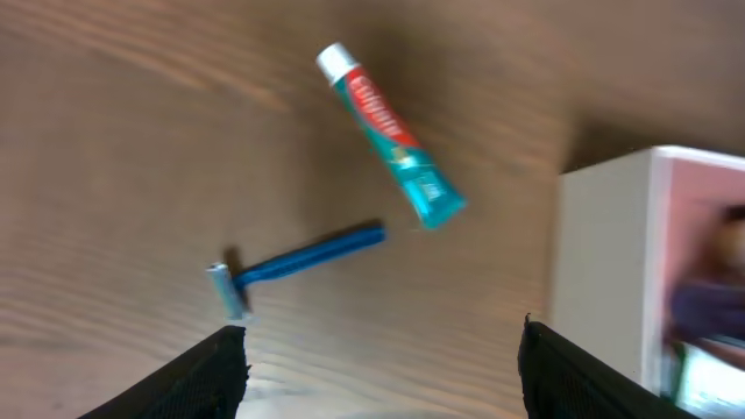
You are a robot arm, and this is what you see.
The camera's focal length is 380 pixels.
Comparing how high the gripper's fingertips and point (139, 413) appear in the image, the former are higher.
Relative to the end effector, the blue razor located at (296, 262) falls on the left.
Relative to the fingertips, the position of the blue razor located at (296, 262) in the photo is higher.
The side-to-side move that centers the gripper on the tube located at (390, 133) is 1 cm to the right.
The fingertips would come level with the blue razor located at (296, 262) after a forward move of 14 cm.
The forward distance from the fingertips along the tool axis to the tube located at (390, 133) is 19 cm.
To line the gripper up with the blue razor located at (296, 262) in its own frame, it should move 5 cm to the left and 7 cm down.
